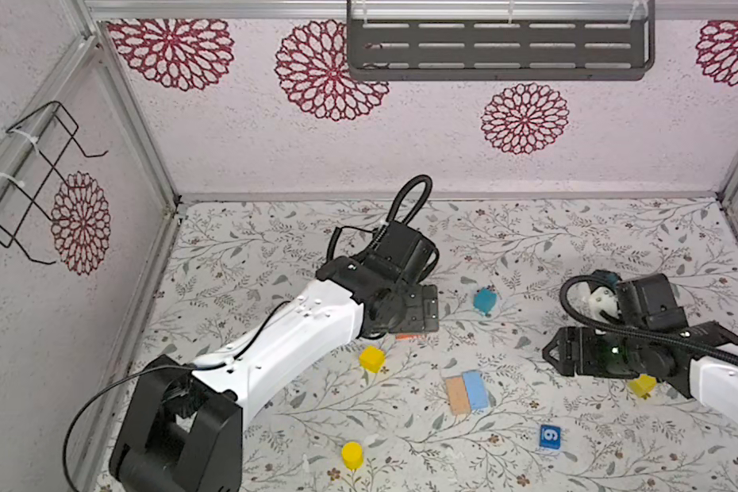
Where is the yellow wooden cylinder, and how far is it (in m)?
(351, 455), 0.868 m
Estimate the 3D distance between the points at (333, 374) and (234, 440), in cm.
51.4
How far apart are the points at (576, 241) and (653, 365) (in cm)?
53.9
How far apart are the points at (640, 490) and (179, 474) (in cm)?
66.7
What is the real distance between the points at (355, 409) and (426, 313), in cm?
23.5
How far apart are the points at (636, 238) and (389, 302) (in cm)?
70.6
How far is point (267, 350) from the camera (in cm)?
52.3
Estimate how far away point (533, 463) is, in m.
0.885
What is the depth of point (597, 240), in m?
1.171
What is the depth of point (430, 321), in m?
0.820
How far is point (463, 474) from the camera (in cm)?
87.6
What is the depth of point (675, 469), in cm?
87.9
